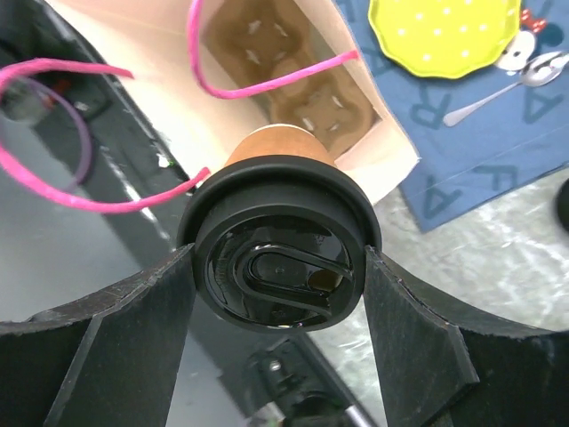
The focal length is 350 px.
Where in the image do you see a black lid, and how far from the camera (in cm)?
(280, 268), 14.4 cm

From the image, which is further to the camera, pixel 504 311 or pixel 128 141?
pixel 128 141

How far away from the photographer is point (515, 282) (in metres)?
0.455

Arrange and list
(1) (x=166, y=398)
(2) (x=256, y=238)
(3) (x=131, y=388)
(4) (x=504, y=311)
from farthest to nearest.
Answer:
(4) (x=504, y=311), (2) (x=256, y=238), (1) (x=166, y=398), (3) (x=131, y=388)

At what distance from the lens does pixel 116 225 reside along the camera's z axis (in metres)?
0.484

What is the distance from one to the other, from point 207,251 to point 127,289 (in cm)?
4.3

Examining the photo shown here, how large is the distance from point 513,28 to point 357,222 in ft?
1.544

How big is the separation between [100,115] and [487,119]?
536 millimetres

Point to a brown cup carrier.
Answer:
(298,84)

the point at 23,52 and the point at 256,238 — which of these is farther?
the point at 23,52

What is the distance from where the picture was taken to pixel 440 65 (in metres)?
0.463

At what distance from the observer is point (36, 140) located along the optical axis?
0.496 metres

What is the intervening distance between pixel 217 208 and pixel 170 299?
0.038 m

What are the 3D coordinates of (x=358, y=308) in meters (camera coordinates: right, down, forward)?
(0.090, 0.128, 0.463)

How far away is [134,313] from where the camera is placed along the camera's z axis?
0.089m

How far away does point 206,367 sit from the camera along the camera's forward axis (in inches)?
18.40

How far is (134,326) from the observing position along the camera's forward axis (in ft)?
0.292

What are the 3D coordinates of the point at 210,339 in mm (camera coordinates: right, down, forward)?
(-109, 172, 469)

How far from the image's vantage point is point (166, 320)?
111 mm
